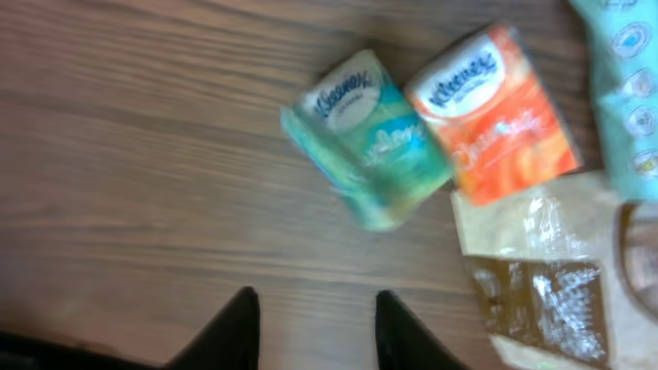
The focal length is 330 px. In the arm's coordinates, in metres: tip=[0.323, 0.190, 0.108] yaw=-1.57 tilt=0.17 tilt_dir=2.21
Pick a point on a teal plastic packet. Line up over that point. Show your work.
Teal plastic packet: pixel (353, 123)
Spot straight below the gripper: (349, 172)
Gap right in the image ≈ 0.001 m
Gap up in the image ≈ 0.024 m
Image right, in the arm's axes = (cos(yaw), sin(yaw)) = (cos(-1.57), sin(-1.57)) = (0.001, -1.000)
Image up, in the arm's axes = (-sin(yaw), cos(yaw)) = (1.000, 0.001)
Move = gap right * image right + gap up * image up = 0.001 * (0.001, -1.000) + 0.024 * (1.000, 0.001) = (0.024, -0.001) m
Target = tip + move = (0.323, 0.190) + (0.024, -0.001) = (0.347, 0.189) m
Length of the move = sqrt(0.024^2 + (-0.001)^2) = 0.024 m
Lined up before moving (within 0.02 m)? 0.024 >= 0.02, so no
